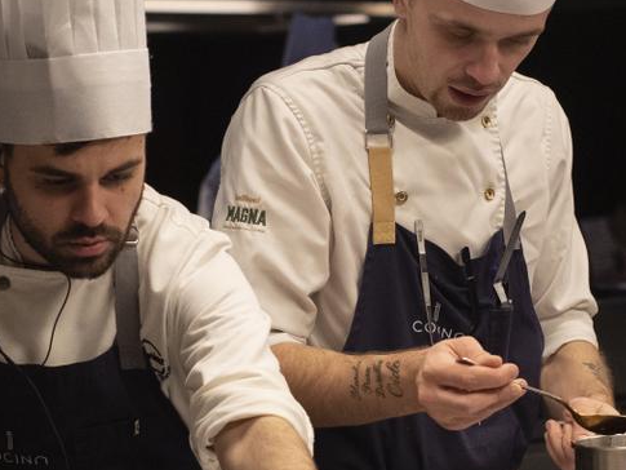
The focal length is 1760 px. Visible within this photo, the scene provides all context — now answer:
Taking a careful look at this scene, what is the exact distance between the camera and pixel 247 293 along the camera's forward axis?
2.21 m

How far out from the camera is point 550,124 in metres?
2.82

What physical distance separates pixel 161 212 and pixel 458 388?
1.46ft

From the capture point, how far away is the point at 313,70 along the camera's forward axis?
2.67 meters

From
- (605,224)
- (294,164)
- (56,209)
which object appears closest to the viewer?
(56,209)

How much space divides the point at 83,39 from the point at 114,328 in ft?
1.21

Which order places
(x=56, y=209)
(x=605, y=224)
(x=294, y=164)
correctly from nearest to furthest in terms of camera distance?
(x=56, y=209)
(x=294, y=164)
(x=605, y=224)

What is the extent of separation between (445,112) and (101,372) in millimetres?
686

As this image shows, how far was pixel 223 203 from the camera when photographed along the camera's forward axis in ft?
8.54

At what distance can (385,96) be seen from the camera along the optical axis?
2.63 meters

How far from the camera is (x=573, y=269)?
9.30ft

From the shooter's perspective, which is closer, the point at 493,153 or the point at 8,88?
the point at 8,88

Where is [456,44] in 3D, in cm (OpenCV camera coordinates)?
(20, -27, 255)

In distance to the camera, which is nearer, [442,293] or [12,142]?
[12,142]

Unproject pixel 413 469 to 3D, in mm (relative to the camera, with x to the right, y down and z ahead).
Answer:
(143, 333, 2502)

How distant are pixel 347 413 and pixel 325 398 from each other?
0.12 ft

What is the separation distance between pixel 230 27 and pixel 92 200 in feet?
15.1

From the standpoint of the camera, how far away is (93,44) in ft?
7.30

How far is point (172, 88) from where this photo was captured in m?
7.93

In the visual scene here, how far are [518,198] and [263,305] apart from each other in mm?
472

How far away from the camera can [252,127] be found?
260cm

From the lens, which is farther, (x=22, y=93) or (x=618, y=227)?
(x=618, y=227)

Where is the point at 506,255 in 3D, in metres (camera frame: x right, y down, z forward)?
(0.29, 0.03, 2.64)
